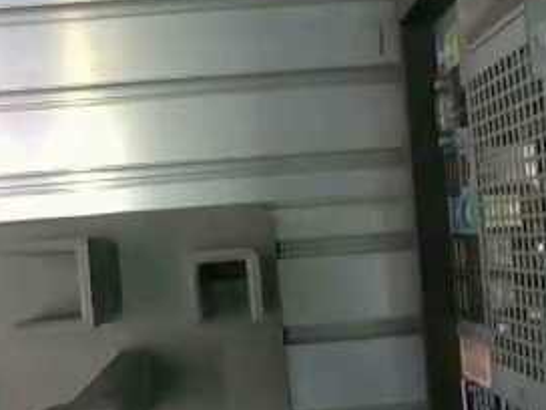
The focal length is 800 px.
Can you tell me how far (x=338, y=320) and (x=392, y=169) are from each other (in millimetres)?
74

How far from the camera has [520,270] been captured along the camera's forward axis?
276 mm

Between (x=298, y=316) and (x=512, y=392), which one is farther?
(x=298, y=316)

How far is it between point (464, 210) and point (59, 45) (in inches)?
7.79

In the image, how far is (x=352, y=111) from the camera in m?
0.372

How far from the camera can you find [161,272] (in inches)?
14.18

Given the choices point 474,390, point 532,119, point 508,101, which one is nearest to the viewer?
point 532,119

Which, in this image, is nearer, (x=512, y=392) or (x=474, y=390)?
(x=512, y=392)

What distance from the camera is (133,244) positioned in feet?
1.185

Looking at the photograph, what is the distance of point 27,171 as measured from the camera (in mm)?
364

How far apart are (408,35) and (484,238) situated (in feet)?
0.335

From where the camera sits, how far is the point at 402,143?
37.3cm

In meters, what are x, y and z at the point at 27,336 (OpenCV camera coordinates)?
(-0.111, 0.059, 0.353)

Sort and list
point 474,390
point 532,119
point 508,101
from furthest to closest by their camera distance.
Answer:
point 474,390 > point 508,101 > point 532,119

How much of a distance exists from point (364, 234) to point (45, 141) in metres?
0.154

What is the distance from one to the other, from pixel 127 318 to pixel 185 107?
10.0 centimetres

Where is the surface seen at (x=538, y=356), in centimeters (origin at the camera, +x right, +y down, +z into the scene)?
(8.8, 5.0, 26.4)

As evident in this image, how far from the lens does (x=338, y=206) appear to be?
37.1 cm

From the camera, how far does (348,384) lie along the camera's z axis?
1.207 ft

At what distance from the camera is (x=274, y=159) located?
1.214ft

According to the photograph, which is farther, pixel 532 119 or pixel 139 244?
pixel 139 244

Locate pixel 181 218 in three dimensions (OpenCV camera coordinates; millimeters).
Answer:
(-42, 6, 363)

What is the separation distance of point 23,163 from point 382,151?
167 mm
